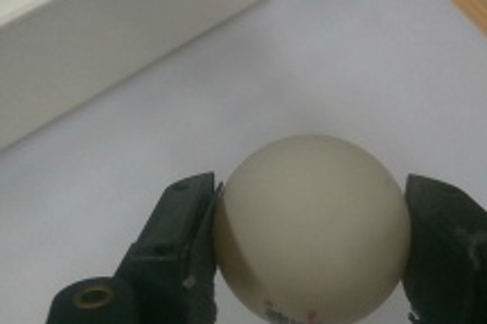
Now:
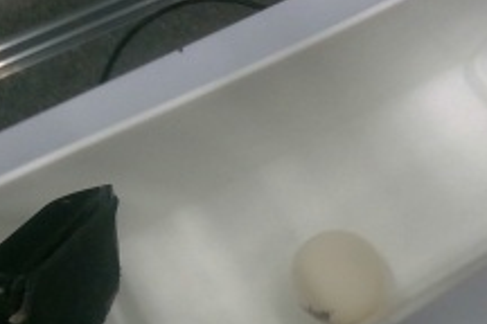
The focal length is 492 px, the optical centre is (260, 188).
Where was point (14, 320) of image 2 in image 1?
on the gripper
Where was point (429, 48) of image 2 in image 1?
out of view
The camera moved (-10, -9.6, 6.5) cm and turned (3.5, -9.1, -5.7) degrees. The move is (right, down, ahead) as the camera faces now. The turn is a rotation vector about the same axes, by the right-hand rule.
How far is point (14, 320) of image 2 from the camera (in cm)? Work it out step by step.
Match in image 1: it moves with the camera, so can't triangulate
Depth by eye ≈ 6.0 cm
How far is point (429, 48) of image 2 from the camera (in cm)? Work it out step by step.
Match in image 1: out of view, so can't triangulate
Depth by eye ≈ 22.9 cm
